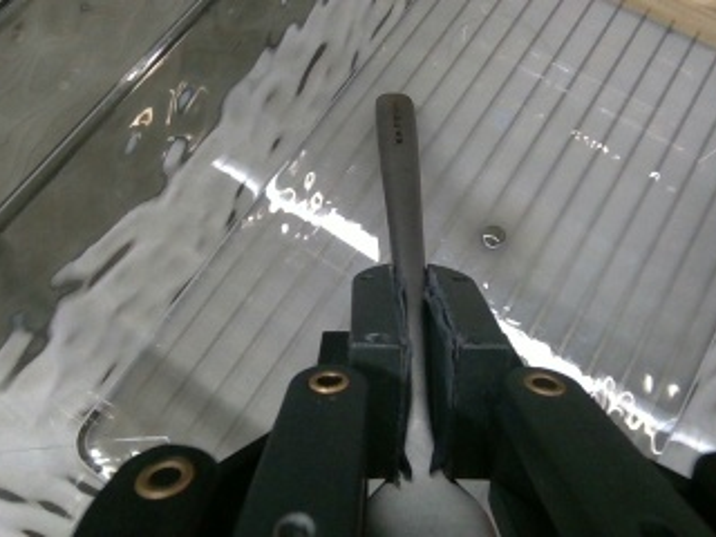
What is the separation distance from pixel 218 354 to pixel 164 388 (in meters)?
0.019

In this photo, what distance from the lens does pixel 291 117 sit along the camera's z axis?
0.160 metres

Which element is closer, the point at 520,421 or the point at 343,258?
the point at 520,421

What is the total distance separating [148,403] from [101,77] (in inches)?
3.73

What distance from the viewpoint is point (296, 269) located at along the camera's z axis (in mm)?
160

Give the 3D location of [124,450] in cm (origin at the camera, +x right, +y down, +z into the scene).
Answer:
(-7.1, 5.5, 14.6)

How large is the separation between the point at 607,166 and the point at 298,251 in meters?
0.111

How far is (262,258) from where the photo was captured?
0.529ft

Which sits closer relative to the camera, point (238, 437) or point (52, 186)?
point (52, 186)

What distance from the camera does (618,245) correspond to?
0.160 metres

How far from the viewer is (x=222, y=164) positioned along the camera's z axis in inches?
5.61

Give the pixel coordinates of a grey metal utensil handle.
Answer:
[399,177]

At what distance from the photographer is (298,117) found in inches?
6.38

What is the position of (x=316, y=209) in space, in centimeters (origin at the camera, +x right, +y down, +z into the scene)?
(-1.4, -2.0, 16.6)

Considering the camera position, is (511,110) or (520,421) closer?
(520,421)

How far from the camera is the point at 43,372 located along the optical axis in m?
0.122

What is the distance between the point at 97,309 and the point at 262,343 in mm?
48

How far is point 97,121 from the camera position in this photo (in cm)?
10.9
